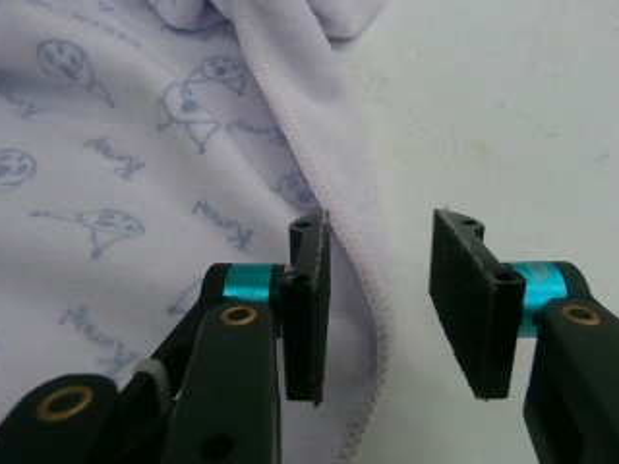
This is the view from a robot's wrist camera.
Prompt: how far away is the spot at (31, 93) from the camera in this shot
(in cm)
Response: Its depth is about 17.6 centimeters.

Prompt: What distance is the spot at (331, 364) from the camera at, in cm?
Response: Its depth is about 10.3 centimeters.

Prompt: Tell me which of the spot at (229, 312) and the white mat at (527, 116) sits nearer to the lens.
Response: The nearer one is the spot at (229, 312).

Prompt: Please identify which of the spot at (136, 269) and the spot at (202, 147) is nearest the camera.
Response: The spot at (136, 269), by the look of it.

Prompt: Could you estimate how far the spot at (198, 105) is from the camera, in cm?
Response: Roughly 16.9 centimeters.

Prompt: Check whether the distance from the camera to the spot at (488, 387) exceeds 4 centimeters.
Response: Yep

